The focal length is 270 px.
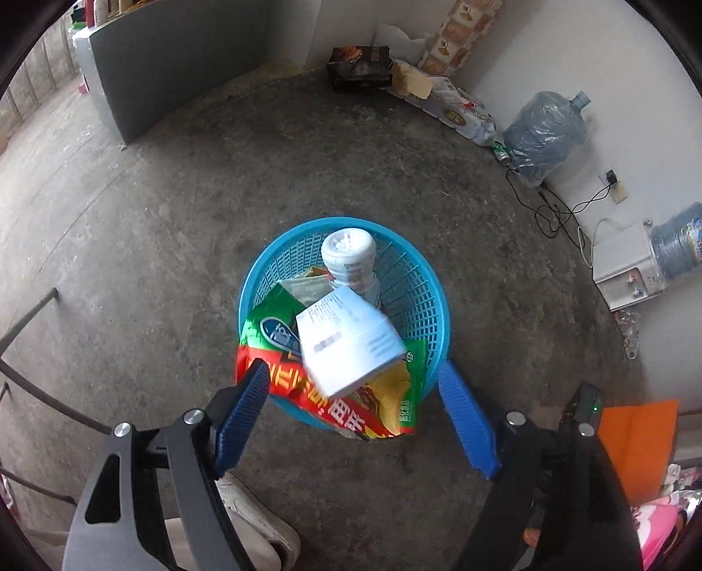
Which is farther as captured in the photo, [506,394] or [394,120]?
[394,120]

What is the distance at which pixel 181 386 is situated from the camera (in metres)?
0.400

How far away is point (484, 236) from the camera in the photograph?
697 mm

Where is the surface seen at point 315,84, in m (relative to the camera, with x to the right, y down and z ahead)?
(-0.123, -0.721, 0.707)

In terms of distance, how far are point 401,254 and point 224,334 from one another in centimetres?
33.8

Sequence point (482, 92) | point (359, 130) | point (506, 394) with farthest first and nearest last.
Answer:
point (482, 92)
point (359, 130)
point (506, 394)

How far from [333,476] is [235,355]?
0.293m

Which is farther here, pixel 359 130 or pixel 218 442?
pixel 359 130

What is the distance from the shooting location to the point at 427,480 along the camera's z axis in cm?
47.6

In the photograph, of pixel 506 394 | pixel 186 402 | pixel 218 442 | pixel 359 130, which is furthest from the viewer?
pixel 359 130

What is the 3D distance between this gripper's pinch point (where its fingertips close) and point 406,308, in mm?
265

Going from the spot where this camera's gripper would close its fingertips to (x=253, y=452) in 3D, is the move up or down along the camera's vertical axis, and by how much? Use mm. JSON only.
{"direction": "down", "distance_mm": 248}

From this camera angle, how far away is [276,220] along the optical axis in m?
0.535

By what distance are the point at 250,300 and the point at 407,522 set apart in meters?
0.573

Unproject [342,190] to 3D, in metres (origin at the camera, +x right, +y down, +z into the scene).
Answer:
(-0.022, -0.247, 0.600)

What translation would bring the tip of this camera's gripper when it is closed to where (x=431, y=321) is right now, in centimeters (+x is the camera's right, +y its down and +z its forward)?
(10.7, -0.1, 21.6)

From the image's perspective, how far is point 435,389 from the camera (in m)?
0.534

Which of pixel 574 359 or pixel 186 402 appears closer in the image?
pixel 186 402

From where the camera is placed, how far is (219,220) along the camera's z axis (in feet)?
1.646

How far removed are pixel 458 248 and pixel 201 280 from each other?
23.66 inches

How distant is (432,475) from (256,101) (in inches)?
43.05

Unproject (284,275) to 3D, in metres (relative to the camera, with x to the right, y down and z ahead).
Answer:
(-0.085, -0.026, 0.333)

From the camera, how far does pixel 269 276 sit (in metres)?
0.309

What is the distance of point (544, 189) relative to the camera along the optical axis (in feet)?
3.053

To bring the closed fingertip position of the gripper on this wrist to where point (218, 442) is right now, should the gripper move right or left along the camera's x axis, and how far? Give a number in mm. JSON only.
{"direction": "left", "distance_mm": 41}

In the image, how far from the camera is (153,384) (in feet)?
1.254

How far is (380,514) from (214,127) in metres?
1.024
